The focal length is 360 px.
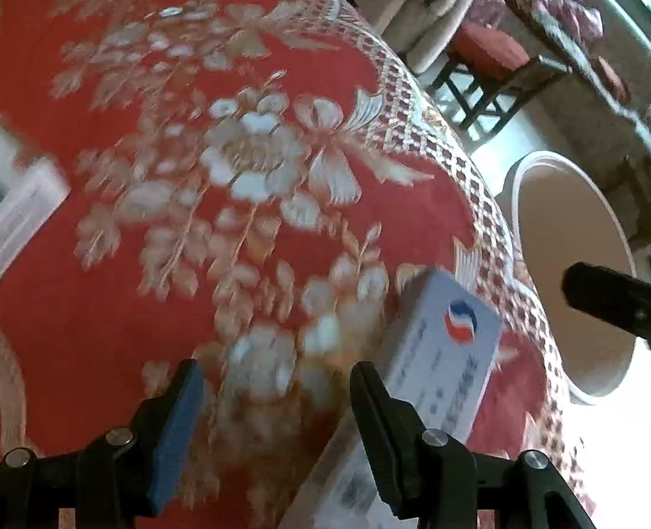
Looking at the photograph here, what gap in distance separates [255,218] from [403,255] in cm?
6.9

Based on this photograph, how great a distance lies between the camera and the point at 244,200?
149mm

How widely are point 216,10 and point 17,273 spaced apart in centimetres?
19.9

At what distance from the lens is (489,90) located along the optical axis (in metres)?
1.15

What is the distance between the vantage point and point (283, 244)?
0.15 m

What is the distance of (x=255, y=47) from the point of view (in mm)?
182

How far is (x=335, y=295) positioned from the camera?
0.483ft

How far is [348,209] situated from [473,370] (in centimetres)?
8.8

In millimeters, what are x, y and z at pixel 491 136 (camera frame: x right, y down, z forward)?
(773, -583, 1448)

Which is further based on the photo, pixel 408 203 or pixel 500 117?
pixel 500 117

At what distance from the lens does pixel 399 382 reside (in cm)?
12.4

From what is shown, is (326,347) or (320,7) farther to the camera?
(320,7)

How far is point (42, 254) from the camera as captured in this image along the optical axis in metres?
0.12

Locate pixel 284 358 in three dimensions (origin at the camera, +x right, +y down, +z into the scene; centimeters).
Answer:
(-1.5, 3.6, 13.3)

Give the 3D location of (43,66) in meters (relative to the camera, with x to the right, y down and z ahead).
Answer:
(-0.161, -0.124, 0.140)

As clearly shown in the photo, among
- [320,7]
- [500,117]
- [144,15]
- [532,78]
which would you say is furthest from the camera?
[500,117]

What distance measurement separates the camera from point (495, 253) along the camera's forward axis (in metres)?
0.18

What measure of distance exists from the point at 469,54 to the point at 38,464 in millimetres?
1466

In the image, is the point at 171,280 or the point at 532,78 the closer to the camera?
the point at 171,280

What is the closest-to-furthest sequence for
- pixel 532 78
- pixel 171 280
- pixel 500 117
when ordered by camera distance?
pixel 171 280
pixel 532 78
pixel 500 117

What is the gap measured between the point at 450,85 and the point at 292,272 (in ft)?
5.01

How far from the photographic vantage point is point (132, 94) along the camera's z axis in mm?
149

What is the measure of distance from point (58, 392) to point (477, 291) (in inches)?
7.62
